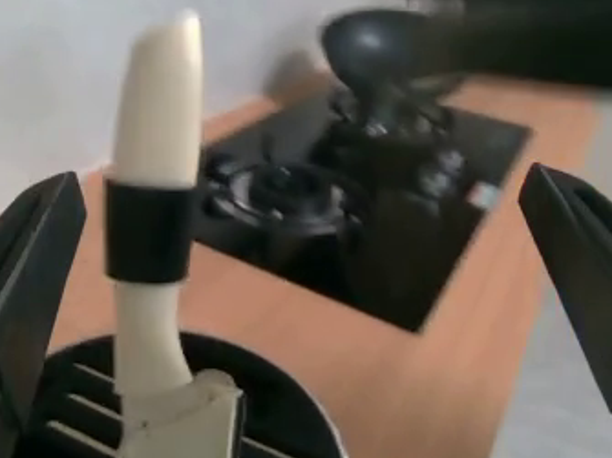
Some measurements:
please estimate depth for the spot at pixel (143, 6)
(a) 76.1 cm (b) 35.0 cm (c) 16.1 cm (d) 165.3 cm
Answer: a
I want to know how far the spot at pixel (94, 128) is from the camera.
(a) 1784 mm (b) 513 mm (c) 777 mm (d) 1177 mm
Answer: c
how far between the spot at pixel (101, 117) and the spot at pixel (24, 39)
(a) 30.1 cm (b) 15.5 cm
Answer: b
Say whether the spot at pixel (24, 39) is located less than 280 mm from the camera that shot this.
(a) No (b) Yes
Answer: a
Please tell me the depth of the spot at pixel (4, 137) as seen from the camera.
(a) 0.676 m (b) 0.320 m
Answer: a
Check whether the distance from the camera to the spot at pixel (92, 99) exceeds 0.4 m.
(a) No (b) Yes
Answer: b
